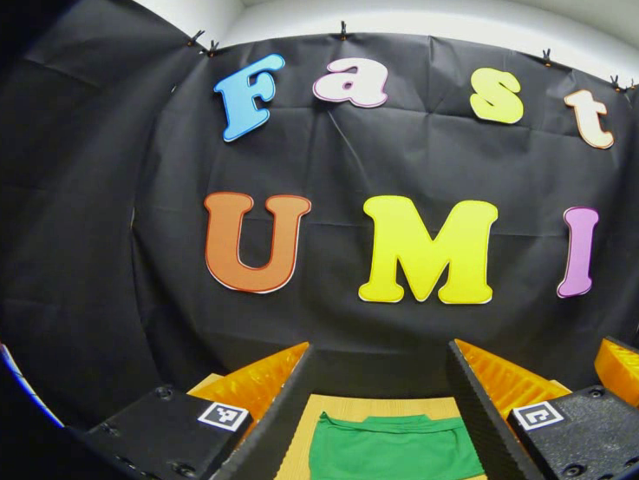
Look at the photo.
Distance of the booth wall at (399, 167) from camera < 90 cm? Return JSON. -> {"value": true}
depth of the point at (532, 96)
Report lengths in cm. Return JSON. -> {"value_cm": 58.0}
Guess how far the point at (466, 120) is from the lens. Report lengths in cm. Return JSON. -> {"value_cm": 62.8}
